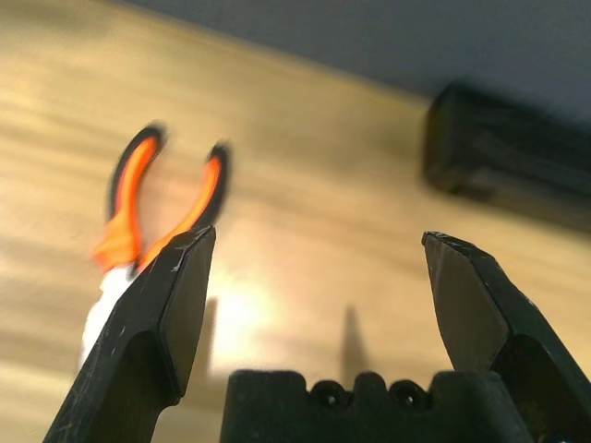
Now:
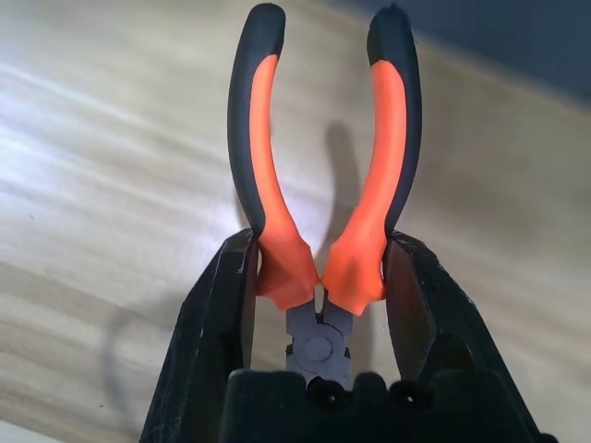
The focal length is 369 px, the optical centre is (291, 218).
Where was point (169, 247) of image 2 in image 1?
[49, 202]
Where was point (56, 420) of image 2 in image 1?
out of view
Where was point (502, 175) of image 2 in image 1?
[315, 143]
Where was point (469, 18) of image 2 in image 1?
[276, 42]
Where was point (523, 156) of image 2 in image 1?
[329, 130]
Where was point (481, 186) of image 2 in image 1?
[300, 150]
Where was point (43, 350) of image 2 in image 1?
out of view
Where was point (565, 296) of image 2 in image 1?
[367, 220]
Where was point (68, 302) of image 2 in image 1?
out of view
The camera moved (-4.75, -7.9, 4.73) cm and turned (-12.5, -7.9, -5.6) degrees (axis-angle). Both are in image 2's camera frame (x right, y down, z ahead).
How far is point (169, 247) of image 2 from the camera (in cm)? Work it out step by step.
Match in image 1: (49, 202)
Lens distortion: small
Corrected for the turn = (49, 202) rotated by (12.5, 7.9, 5.6) degrees = (115, 103)
Shift in y = 103 - 247 = -144 px
Pixels from centre = 103 - 218 = -115 px
Depth = (focal length × move down - pixels from centre × move ahead) / shift = (369 × (-7.9) - (-115) × 4.73) / (-144) = (-2915.1 - (-543.95)) / (-144) = -2371.15 / (-144) = 16.5 cm
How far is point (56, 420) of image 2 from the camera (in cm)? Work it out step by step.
Match in image 1: out of view, so can't triangulate
Depth ≈ 14.7 cm
